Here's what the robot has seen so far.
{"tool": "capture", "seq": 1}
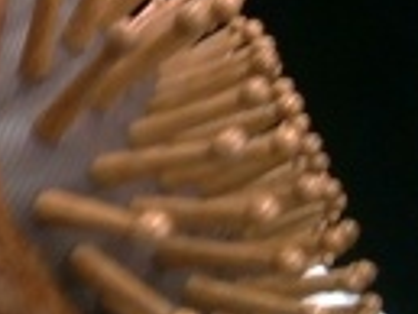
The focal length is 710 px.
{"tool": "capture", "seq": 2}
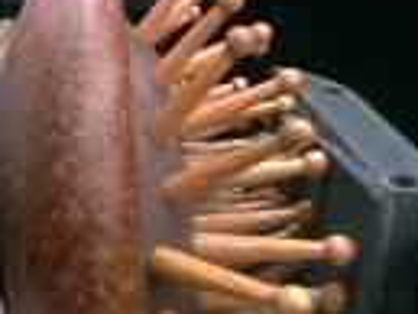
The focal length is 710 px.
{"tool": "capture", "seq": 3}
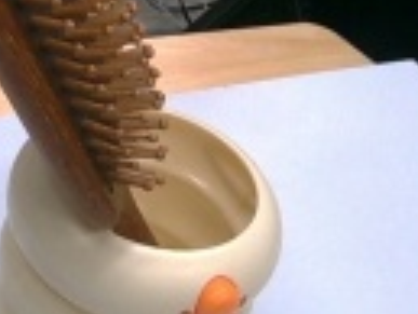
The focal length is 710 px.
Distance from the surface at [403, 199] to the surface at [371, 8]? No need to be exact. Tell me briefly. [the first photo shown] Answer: That's roughly 0.3 metres.
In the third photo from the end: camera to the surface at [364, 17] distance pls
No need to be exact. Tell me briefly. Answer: Somewhere near 1.3 metres.
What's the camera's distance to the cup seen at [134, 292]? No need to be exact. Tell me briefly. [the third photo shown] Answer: 0.2 metres, roughly.
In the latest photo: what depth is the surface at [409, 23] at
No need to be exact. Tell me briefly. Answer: Its depth is about 1.6 metres.
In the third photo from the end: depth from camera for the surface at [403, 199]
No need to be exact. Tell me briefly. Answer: 1.3 metres from the camera.
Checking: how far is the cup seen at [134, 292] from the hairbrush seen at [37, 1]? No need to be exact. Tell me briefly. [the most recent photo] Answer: approx 0.1 metres
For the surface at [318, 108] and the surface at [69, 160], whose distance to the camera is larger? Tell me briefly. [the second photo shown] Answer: The surface at [318, 108] lies farther out.
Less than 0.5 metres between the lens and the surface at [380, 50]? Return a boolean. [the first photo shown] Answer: false
